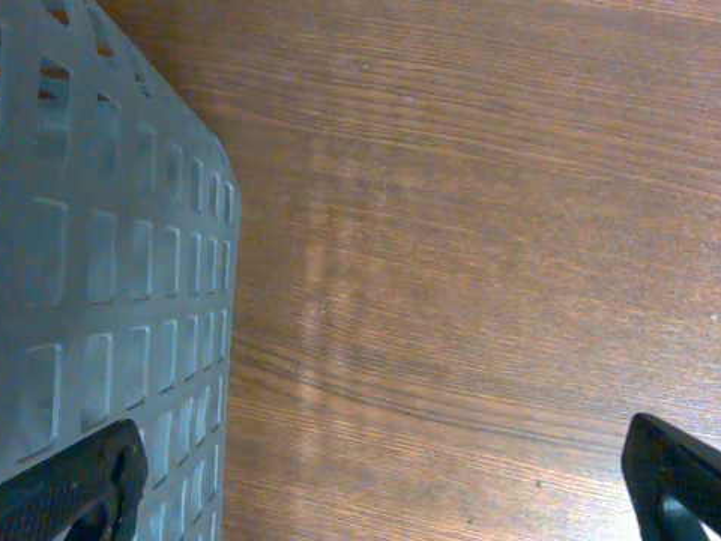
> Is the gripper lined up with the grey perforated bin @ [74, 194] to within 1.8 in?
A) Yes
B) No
B)
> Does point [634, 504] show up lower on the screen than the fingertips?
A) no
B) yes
B)
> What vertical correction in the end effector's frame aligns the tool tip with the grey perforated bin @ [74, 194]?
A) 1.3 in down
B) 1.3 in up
B)
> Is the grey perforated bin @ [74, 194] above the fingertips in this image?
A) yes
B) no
A)
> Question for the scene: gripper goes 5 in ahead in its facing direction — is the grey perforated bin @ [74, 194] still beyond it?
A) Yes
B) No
B)
